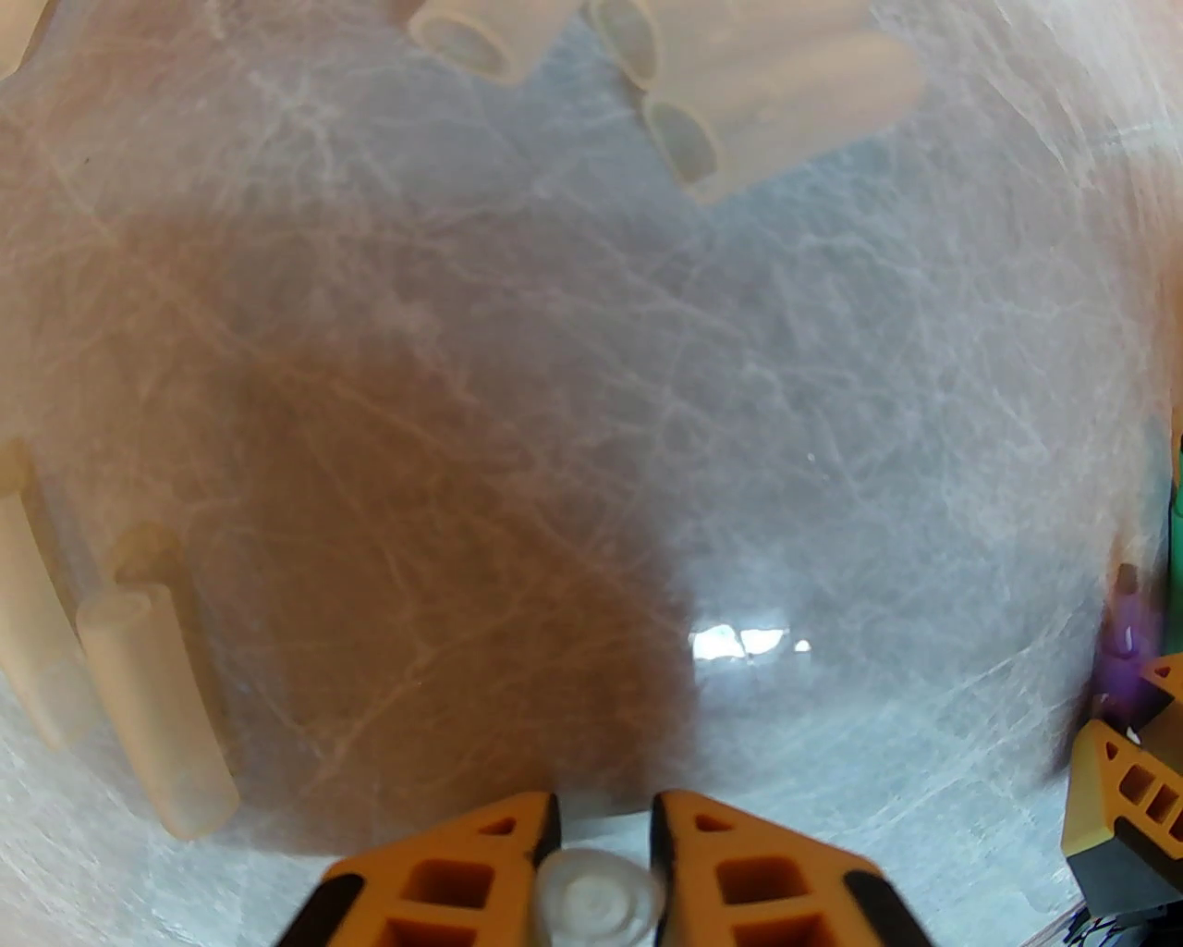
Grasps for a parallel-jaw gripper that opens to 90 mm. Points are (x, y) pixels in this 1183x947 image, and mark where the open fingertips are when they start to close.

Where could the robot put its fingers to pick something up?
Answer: [[84, 697], [274, 707]]

